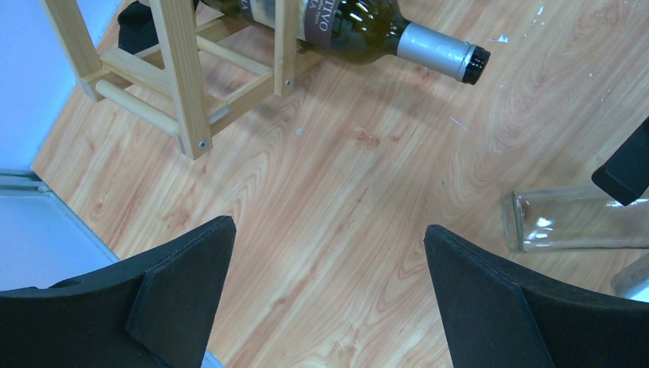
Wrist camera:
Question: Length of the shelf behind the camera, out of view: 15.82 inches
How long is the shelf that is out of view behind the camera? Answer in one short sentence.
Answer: The shelf is 15.82 inches long.

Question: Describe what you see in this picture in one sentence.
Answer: A wine bottle lies in a small wooden rack on a wood-grain surface, with a clear glass object to the right and two dark gripper fingers in the foreground.

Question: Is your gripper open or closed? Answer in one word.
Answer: Open

Question: How far do you reckon pixel (239,146) is from the rack at pixel (187,77) (millimeters)? No need to be exact.
Answer: Approximately 213 mm

Question: Work out how far pixel (239,146) is from the camera's viewpoint. Use millimeters. No need to be exact.
Answer: Approximately 408 mm

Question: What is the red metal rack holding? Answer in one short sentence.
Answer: The rack is light-coloured wood, not red metal, and it is holding a wine bottle.

Question: How far back from the lens is pixel (442,114) (millimeters)? No need to be exact.
Answer: Approximately 343 mm

